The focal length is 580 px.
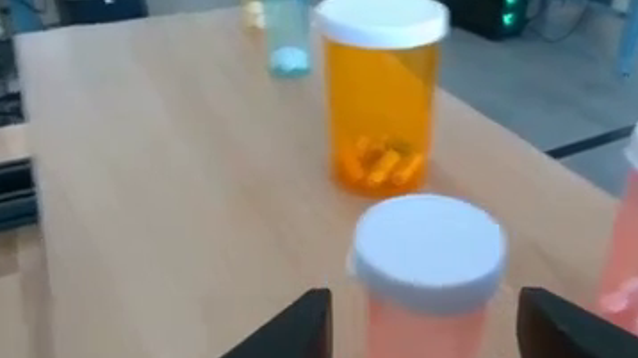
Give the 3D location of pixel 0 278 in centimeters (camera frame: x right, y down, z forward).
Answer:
(-21.6, 6.9, 41.4)

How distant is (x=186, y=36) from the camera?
38.9 centimetres

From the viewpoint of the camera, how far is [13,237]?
45.4 cm

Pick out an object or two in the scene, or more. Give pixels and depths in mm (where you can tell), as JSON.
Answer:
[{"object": "orange bottle", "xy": [384, 89], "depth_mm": 206}, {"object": "pink bottle", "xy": [423, 333]}]

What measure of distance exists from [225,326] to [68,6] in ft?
6.709

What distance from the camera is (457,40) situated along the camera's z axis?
10.828ft

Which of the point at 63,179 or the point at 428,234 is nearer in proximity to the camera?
the point at 428,234

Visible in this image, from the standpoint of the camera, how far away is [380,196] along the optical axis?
22.1cm

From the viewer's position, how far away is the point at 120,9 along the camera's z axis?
6.586 ft

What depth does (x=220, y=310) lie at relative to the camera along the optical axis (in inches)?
6.78

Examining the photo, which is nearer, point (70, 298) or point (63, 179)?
point (70, 298)

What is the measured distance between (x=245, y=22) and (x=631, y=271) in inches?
12.41

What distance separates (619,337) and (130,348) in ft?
0.424

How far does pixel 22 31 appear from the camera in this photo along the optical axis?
5.034 ft

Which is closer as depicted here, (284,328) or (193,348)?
(284,328)

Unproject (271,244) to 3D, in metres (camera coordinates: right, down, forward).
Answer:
(-0.015, 0.023, 0.198)

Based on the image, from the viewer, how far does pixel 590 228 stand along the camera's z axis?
0.198m

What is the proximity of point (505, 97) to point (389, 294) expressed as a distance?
2.678 metres
